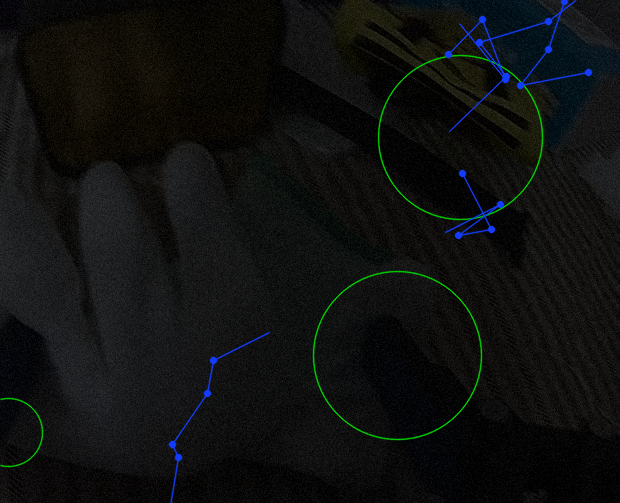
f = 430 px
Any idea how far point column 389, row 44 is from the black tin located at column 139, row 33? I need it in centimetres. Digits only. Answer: 9.6
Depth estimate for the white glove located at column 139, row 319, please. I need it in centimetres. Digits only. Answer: 9.6
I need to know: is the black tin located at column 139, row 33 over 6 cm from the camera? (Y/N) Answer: Y
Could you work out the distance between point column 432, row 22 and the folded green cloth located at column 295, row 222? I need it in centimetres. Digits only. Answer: 13.0
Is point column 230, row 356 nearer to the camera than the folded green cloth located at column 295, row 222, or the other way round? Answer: point column 230, row 356
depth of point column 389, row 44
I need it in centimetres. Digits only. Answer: 15.2
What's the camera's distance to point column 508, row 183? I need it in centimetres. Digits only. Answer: 18.2
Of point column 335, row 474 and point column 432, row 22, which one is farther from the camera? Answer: point column 432, row 22
